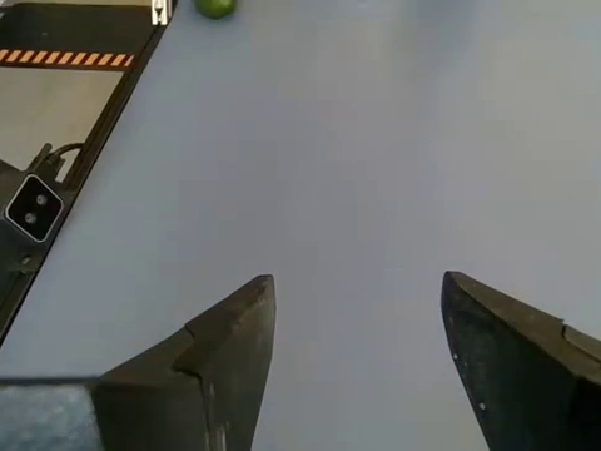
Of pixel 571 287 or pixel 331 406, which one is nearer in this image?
pixel 331 406

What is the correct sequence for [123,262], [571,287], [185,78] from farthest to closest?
[185,78]
[123,262]
[571,287]

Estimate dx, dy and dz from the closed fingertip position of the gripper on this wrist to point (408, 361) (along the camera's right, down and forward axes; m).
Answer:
(0.060, 0.075, 0.170)

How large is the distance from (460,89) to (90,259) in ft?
1.28

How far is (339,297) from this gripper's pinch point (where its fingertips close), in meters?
0.20

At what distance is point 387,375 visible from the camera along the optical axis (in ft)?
0.90

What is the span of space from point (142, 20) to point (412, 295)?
0.49 m

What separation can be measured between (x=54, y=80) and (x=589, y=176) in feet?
1.87

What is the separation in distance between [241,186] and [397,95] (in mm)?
191

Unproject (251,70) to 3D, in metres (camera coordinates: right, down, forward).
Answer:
(-0.056, -0.175, 0.463)

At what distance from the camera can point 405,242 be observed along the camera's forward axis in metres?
0.33

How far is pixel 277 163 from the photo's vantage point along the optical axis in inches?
15.15

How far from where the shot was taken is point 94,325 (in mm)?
312

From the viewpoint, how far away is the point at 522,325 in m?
0.07

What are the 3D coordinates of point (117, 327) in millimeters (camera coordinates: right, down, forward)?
(-137, 76, 309)

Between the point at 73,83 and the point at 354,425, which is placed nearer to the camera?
the point at 354,425

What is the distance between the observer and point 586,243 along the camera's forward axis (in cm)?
31.5

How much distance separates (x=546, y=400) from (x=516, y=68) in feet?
1.52

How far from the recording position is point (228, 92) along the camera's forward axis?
1.460 feet

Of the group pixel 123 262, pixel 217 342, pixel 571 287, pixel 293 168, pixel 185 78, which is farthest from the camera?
pixel 185 78

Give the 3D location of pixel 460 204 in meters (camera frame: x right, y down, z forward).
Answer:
(0.137, -0.018, 0.344)

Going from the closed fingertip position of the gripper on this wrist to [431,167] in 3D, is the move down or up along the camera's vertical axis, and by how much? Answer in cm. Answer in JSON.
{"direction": "up", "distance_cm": 7.2}

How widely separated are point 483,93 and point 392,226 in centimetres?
19.5

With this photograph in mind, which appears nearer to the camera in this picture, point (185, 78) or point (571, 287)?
point (571, 287)

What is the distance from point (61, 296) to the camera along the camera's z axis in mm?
327

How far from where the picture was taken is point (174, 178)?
0.38 meters

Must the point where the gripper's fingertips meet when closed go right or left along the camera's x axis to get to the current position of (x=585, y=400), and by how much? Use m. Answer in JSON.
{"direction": "right", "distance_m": 0.025}
